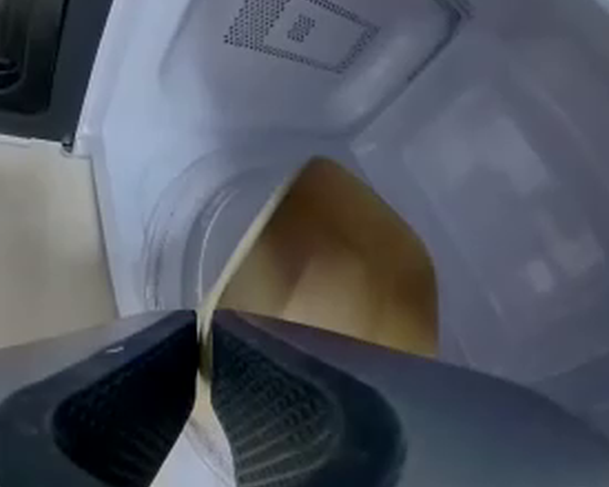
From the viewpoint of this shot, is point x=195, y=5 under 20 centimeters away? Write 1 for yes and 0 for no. 1
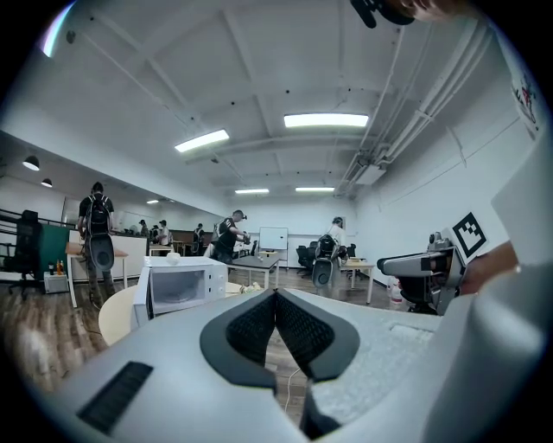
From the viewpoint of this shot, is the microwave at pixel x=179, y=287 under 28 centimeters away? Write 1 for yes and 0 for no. 0
